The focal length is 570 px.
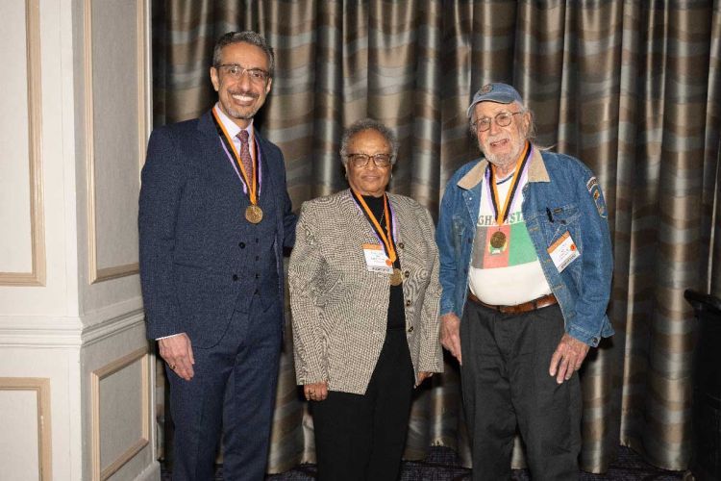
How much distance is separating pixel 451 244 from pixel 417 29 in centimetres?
130

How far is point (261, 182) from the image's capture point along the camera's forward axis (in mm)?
2141

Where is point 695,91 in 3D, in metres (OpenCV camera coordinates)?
(1.70, -0.75, 2.88)

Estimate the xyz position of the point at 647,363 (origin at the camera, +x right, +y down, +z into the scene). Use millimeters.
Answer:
(1575, 673, 3117)

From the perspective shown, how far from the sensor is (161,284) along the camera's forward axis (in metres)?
1.89

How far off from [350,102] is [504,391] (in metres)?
1.68

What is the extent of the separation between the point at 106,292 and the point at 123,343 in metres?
0.27

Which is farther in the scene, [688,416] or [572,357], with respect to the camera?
[688,416]

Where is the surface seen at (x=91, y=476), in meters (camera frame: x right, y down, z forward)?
(-1.04, 0.91, 2.20)

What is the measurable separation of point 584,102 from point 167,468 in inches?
116

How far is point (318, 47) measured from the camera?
3.04m

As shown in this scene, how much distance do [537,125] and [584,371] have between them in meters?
1.33

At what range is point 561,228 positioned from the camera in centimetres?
209

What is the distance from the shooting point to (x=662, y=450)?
3.00 m

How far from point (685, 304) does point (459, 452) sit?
1.41 metres

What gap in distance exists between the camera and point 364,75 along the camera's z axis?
3033 mm

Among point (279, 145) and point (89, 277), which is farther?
point (279, 145)

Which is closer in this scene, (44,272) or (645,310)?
(44,272)

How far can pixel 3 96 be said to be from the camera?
2.04m

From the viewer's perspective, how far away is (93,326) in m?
2.14

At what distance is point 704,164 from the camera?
9.66 ft
